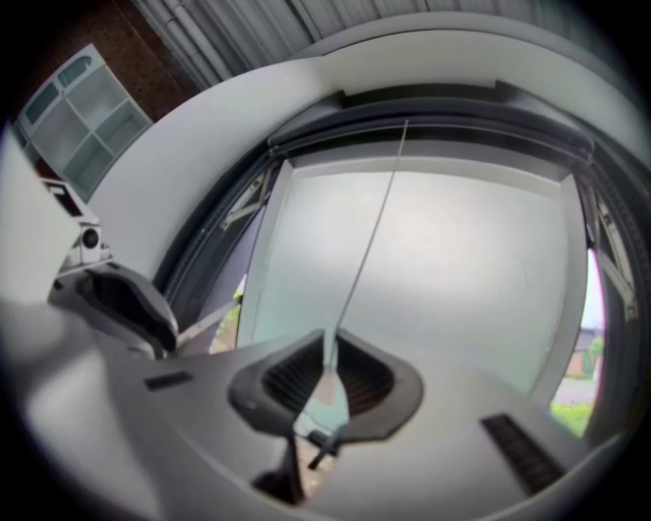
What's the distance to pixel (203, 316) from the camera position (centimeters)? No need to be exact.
about 36 cm
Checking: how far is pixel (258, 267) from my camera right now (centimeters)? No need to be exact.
about 46 cm
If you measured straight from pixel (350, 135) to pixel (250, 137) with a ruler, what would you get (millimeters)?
about 352 mm
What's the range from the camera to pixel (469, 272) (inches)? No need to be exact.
about 9 in
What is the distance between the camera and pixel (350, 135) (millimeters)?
about 290 mm
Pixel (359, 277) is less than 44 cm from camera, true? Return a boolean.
true
